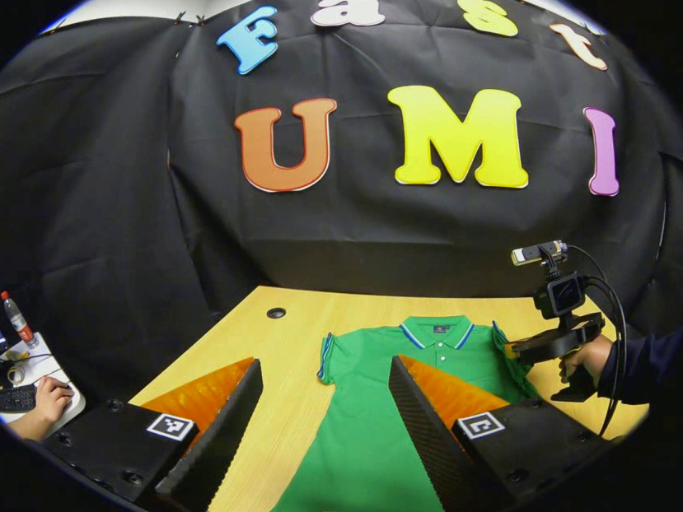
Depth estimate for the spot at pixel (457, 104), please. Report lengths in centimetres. 50.6
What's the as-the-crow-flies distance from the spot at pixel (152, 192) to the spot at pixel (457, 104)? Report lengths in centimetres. 89.1
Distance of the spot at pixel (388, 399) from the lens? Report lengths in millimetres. 386
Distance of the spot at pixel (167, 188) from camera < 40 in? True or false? true
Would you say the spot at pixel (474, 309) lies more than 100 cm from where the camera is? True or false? false
